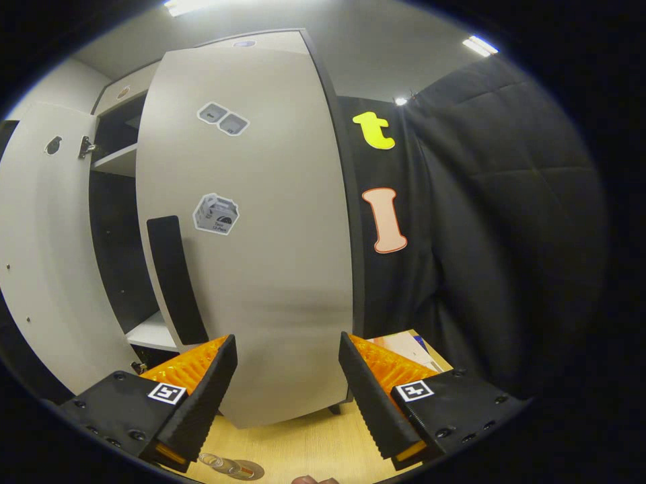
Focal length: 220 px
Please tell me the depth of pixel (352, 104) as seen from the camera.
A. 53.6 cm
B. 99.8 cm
B.
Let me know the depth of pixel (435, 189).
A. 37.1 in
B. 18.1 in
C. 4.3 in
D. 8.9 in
A.
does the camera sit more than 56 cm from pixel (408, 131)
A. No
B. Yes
B.
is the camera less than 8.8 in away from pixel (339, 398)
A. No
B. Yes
A.
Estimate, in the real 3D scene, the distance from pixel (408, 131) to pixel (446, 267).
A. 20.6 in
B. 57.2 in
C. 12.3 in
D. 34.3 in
D.
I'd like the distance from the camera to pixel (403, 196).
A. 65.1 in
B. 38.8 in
B.
